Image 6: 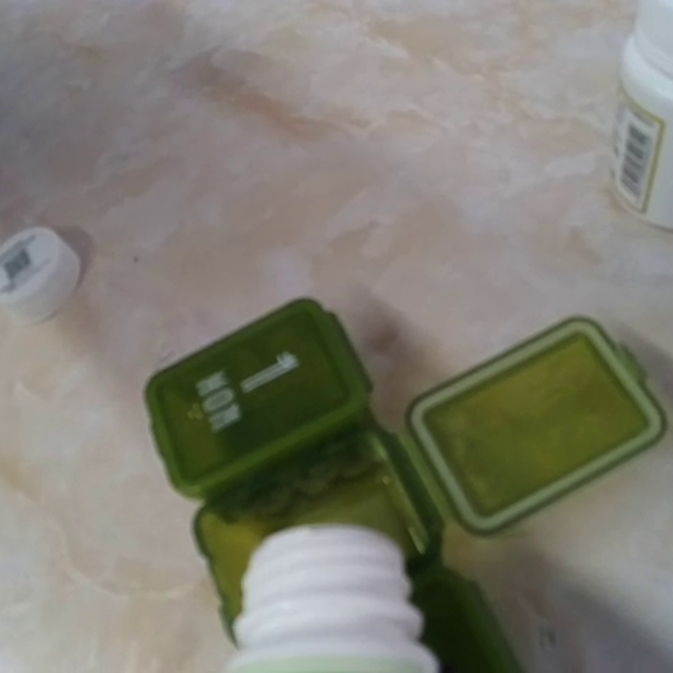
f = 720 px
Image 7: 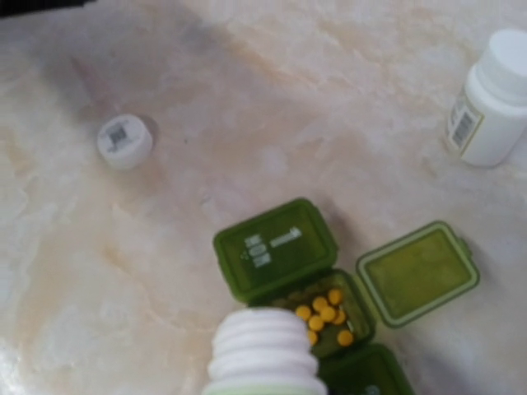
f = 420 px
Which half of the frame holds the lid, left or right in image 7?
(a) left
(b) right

(b)

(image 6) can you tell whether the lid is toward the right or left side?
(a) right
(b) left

(a)

